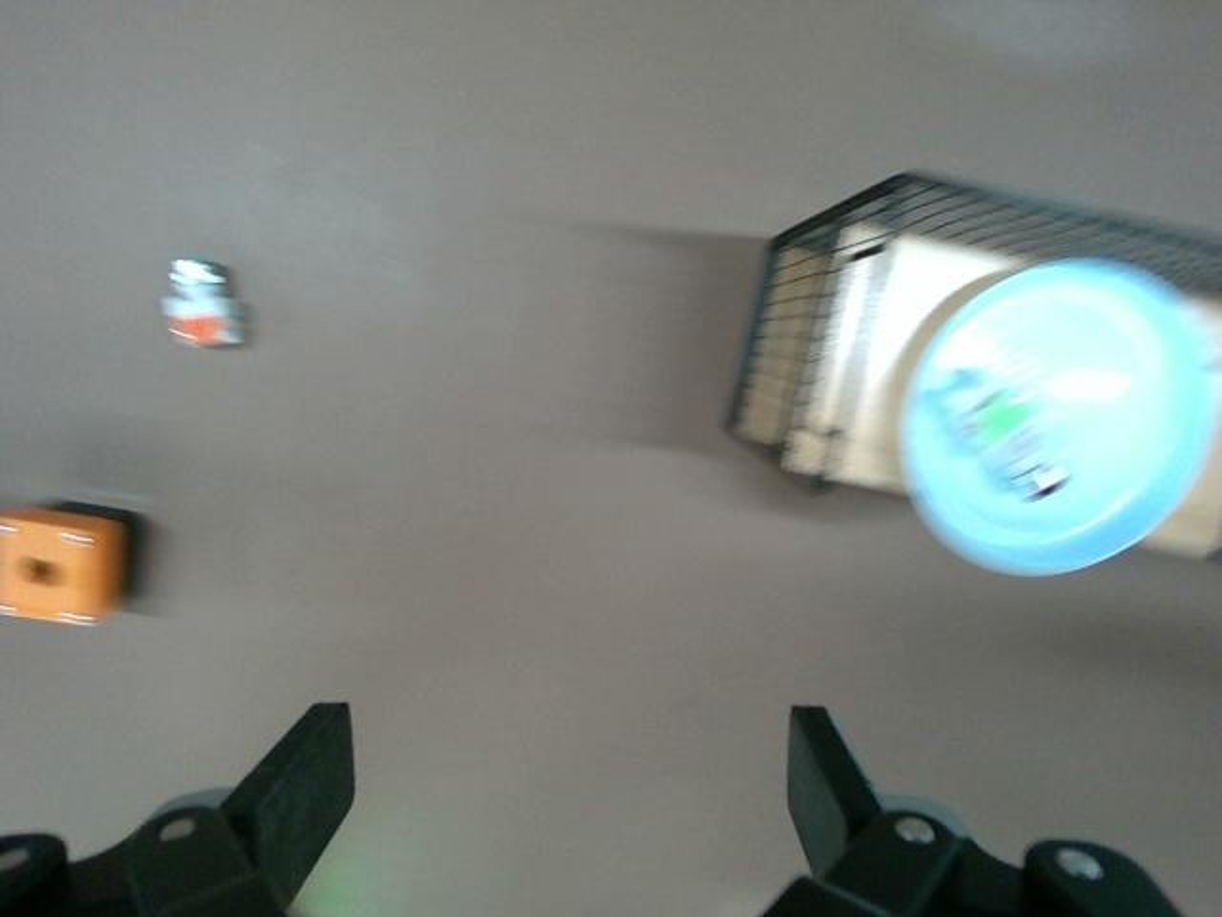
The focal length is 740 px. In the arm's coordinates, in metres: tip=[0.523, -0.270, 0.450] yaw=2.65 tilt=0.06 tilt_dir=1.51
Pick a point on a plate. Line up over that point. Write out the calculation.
Plate: at (1116, 344)
Going straight down, the gripper lands at: (590, 462)
Error right in the image ≈ 0.312 m
Error up in the image ≈ 0.089 m
Image right, in the arm's axes = (cos(yaw), sin(yaw)) = (cos(2.65), sin(2.65)) = (-0.882, 0.472)
Image up, in the arm's axes = (-sin(yaw), cos(yaw)) = (-0.472, -0.882)
Move = error right × image right + error up × image up = 0.312 × (-0.882, 0.472) + 0.089 × (-0.472, -0.882) = (-0.317, 0.069) m
New position = tip + move = (0.523, -0.270) + (-0.317, 0.069) = (0.206, -0.201) m
Length of the move = √((-0.317)² + 0.069²) = 0.324 m
Lined up before moving (within 0.02 m)? 0.324 ≥ 0.02, so no
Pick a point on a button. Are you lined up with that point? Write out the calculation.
Button: at (1012, 432)
Going straight down, the gripper lands at: (590, 462)
Error right in the image ≈ 0.254 m
Error up in the image ≈ 0.038 m
Image right, in the arm's axes = (cos(yaw), sin(yaw)) = (cos(2.65), sin(2.65)) = (-0.882, 0.472)
Image up, in the arm's axes = (-sin(yaw), cos(yaw)) = (-0.472, -0.882)
Move = error right × image right + error up × image up = 0.254 × (-0.882, 0.472) + 0.038 × (-0.472, -0.882) = (-0.242, 0.086) m
New position = tip + move = (0.523, -0.270) + (-0.242, 0.086) = (0.281, -0.184) m
Length of the move = √((-0.242)² + 0.086²) = 0.257 m
Lined up (within 0.02 m)? 0.257 ≥ 0.02, so no
